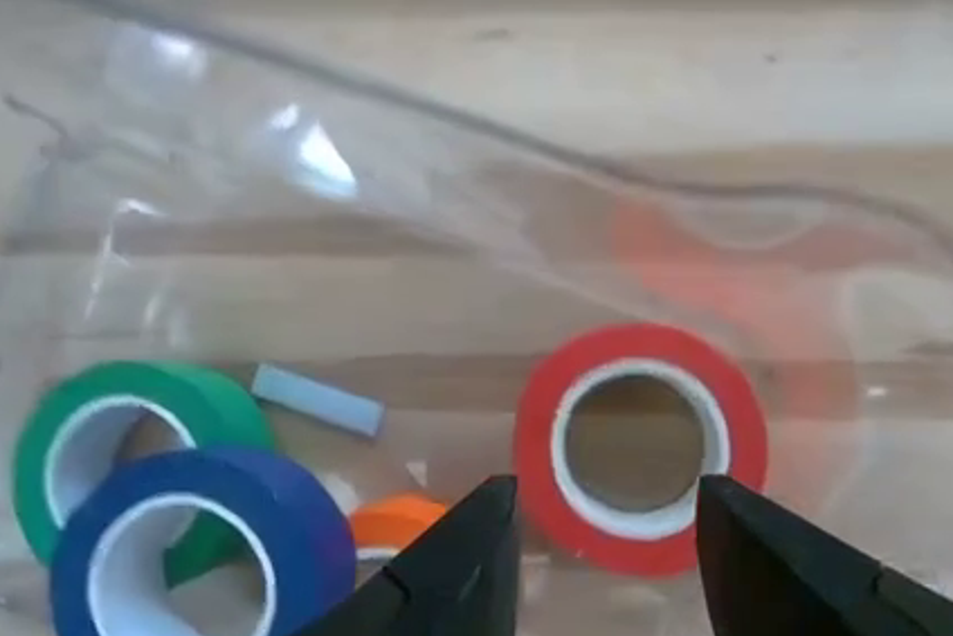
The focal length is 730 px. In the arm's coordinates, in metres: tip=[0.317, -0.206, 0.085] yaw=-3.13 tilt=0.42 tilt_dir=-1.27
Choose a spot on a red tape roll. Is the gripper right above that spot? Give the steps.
Red tape roll: pixel (628, 542)
Spot straight below the gripper: (630, 457)
Error right in the image ≈ 0.000 m
Error up in the image ≈ -0.019 m
Image right, in the arm's axes = (cos(yaw), sin(yaw)) = (cos(-3.13), sin(-3.13)) = (-1.000, -0.012)
Image up, in the arm's axes = (-sin(yaw), cos(yaw)) = (0.012, -1.000)
Move = error right × image right + error up × image up = 0.000 × (-1.000, -0.012) + (-0.019) × (0.012, -1.000) = (0.000, 0.019) m
Goal = tip + move = (0.317, -0.206) + (0.000, 0.019) = (0.317, -0.187) m
Distance to move = √(0.000² + 0.019²) = 0.019 m
Lined up (within 0.02 m)? 0.019 < 0.02, so yes
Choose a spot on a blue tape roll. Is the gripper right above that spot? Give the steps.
Blue tape roll: pixel (122, 628)
Spot straight below the gripper: (630, 457)
Error right in the image ≈ -0.113 m
Error up in the image ≈ -0.037 m
Image right, in the arm's axes = (cos(yaw), sin(yaw)) = (cos(-3.13), sin(-3.13)) = (-1.000, -0.012)
Image up, in the arm's axes = (-sin(yaw), cos(yaw)) = (0.012, -1.000)
Move = error right × image right + error up × image up = -0.113 × (-1.000, -0.012) + (-0.037) × (0.012, -1.000) = (0.113, 0.038) m
Goal = tip + move = (0.317, -0.206) + (0.113, 0.038) = (0.430, -0.168) m
Distance to move = √(0.113² + 0.038²) = 0.119 m
Lined up (within 0.02 m)? 0.119 ≥ 0.02, so no
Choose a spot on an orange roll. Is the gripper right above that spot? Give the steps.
Orange roll: pixel (392, 520)
Spot straight below the gripper: (630, 457)
Error right in the image ≈ -0.063 m
Error up in the image ≈ -0.016 m
Image right, in the arm's axes = (cos(yaw), sin(yaw)) = (cos(-3.13), sin(-3.13)) = (-1.000, -0.012)
Image up, in the arm's axes = (-sin(yaw), cos(yaw)) = (0.012, -1.000)
Move = error right × image right + error up × image up = -0.063 × (-1.000, -0.012) + (-0.016) × (0.012, -1.000) = (0.063, 0.017) m
Goal = tip + move = (0.317, -0.206) + (0.063, 0.017) = (0.380, -0.189) m
Distance to move = √(0.063² + 0.017²) = 0.065 m
Lined up (within 0.02 m)? 0.065 ≥ 0.02, so no
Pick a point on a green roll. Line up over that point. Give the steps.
Green roll: pixel (82, 421)
Spot straight below the gripper: (630, 457)
Error right in the image ≈ -0.140 m
Error up in the image ≈ 0.010 m
Image right, in the arm's axes = (cos(yaw), sin(yaw)) = (cos(-3.13), sin(-3.13)) = (-1.000, -0.012)
Image up, in the arm's axes = (-sin(yaw), cos(yaw)) = (0.012, -1.000)
Move = error right × image right + error up × image up = -0.140 × (-1.000, -0.012) + 0.010 × (0.012, -1.000) = (0.140, -0.008) m
Goal = tip + move = (0.317, -0.206) + (0.140, -0.008) = (0.457, -0.214) m
Distance to move = √(0.140² + (-0.008)²) = 0.140 m
Lined up before moving (within 0.02 m)? 0.140 ≥ 0.02, so no
